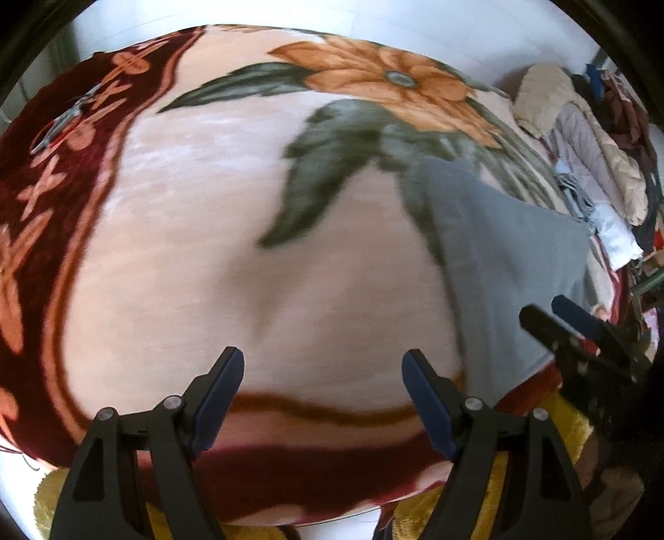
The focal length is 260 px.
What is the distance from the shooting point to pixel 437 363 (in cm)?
15.7

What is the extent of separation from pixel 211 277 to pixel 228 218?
4.4cm

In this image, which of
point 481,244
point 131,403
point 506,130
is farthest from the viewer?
point 506,130

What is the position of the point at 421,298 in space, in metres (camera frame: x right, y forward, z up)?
(0.071, 0.170, -0.010)

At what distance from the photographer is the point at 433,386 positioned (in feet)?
0.268

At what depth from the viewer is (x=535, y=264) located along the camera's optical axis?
0.201 meters

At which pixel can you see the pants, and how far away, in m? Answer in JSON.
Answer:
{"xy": [498, 257], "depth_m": 0.194}

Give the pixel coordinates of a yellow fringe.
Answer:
(560, 420)

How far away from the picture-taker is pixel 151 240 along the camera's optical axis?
144 mm

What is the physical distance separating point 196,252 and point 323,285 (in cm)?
8.5

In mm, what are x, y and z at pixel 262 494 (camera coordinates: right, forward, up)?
(-37, 115, -131)

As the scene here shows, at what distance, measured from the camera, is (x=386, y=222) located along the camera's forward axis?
18.6 cm

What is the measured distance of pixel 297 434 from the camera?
0.417 feet

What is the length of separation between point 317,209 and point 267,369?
0.372ft

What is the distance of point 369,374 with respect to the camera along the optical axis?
146 mm

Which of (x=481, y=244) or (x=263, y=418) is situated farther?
(x=481, y=244)

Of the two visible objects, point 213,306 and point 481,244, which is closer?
point 213,306

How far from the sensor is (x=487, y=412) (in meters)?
0.063

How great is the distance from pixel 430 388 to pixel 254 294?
0.108 meters
